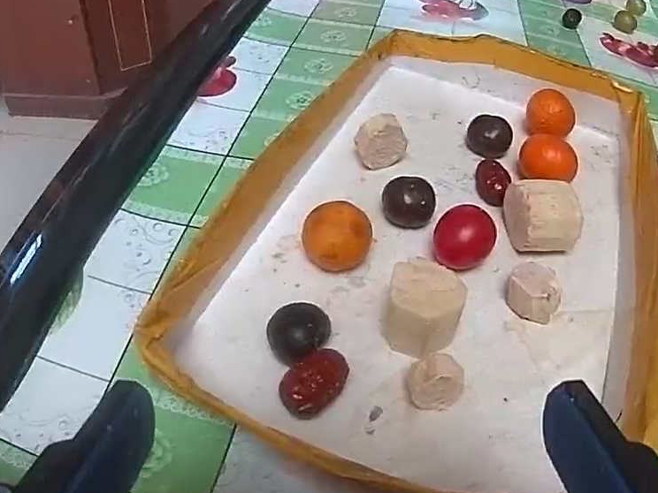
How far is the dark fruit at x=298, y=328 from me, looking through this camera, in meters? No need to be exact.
0.21 m

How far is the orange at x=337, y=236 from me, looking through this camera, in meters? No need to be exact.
0.24 m

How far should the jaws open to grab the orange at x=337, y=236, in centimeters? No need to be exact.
3 cm

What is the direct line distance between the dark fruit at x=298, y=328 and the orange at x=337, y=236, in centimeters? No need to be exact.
5 cm

